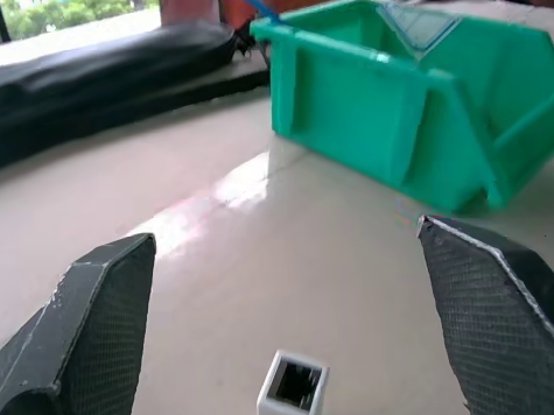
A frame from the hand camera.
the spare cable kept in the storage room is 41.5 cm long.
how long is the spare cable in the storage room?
the spare cable is 41.5 cm long.
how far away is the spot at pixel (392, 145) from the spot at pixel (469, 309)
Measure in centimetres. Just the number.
20.4
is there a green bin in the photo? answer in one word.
yes
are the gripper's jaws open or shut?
the jaws are open.
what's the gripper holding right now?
the gripper isn't holding anything.
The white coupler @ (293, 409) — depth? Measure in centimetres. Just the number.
13.5
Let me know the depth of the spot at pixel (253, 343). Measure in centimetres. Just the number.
19.0
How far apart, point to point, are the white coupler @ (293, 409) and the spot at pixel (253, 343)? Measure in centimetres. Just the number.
5.8
